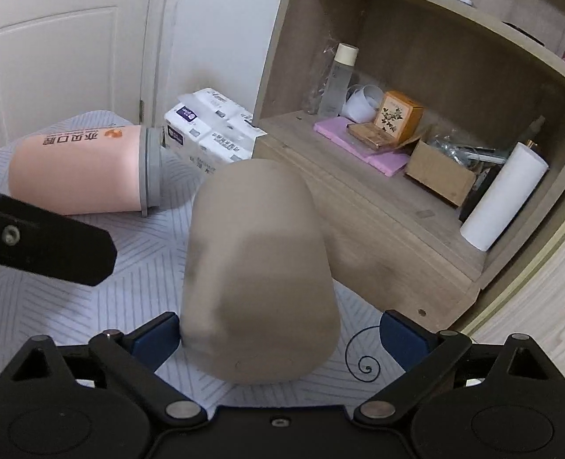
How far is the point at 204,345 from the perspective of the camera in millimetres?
115

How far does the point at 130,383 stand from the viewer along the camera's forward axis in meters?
0.060

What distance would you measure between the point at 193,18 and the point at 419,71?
35.34 inches

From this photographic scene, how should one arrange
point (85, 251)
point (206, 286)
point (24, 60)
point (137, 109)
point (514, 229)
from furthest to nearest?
point (137, 109) → point (24, 60) → point (514, 229) → point (206, 286) → point (85, 251)

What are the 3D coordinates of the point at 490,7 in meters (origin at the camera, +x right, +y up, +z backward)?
(0.404, 0.434, -0.428)

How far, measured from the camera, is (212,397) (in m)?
0.154

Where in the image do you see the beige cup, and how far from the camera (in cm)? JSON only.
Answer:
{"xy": [259, 274], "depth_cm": 12.1}

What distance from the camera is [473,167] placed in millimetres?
513

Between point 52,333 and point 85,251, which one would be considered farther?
point 52,333

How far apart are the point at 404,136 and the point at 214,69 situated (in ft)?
2.640

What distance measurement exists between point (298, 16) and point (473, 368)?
22.17 inches

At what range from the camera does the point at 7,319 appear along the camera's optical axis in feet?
0.467

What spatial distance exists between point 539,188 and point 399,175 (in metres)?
0.253

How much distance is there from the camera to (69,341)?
15.0 centimetres

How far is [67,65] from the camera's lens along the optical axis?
891mm

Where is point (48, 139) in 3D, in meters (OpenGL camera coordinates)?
(-0.160, 0.063, -0.176)

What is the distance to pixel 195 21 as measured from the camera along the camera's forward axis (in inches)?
40.87

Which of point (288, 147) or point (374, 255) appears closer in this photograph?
point (374, 255)
